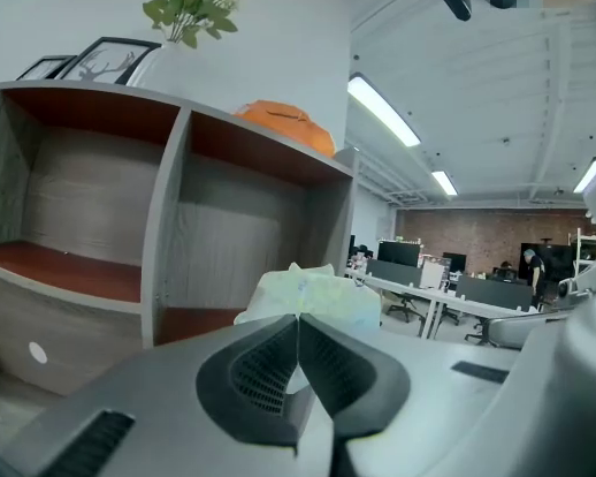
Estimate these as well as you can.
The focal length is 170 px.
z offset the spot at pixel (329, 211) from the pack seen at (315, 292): 184 mm
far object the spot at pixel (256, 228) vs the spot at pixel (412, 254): the spot at pixel (412, 254)
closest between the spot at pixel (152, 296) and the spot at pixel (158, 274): the spot at pixel (152, 296)
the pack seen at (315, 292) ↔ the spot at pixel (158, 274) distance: 179 mm
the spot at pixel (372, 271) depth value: 2584 mm
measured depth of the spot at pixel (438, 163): 2638 mm
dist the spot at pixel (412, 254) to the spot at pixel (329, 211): 2396 mm
